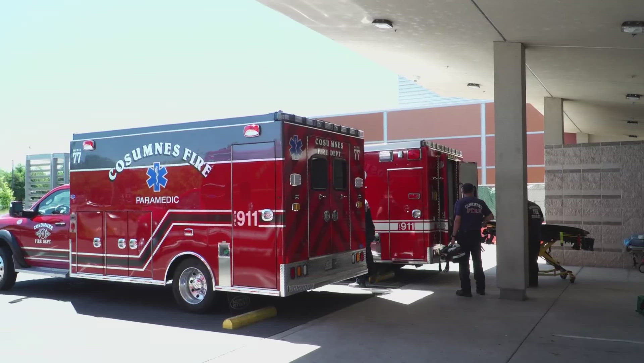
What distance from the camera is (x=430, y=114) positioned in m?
30.4

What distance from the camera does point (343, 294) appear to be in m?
10.3

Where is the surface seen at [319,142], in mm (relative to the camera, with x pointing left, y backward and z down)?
(32, -8508, -569)

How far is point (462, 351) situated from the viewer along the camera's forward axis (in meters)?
6.38

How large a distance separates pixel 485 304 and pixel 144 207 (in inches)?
217

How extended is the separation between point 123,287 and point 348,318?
5325 millimetres

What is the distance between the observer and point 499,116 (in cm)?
943

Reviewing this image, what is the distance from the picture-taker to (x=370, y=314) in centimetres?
839

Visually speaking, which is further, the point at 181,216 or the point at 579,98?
the point at 579,98

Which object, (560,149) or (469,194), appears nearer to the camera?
(469,194)

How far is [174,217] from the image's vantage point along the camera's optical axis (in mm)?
8656

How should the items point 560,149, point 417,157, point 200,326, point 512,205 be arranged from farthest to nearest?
point 560,149
point 417,157
point 512,205
point 200,326

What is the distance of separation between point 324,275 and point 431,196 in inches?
141

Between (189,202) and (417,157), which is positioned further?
(417,157)

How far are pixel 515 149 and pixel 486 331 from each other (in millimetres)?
3296

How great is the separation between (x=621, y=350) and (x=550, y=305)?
2554mm

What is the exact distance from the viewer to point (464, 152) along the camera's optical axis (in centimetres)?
2975

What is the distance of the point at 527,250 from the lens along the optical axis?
9.88 metres

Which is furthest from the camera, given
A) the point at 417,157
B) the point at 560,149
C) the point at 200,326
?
the point at 560,149

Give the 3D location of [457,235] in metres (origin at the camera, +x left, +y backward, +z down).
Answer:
(-2.27, -9.73, 0.90)

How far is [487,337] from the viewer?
6.98m

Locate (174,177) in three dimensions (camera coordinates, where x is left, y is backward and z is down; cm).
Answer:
(222, -870, -6)

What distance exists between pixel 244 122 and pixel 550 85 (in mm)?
8426
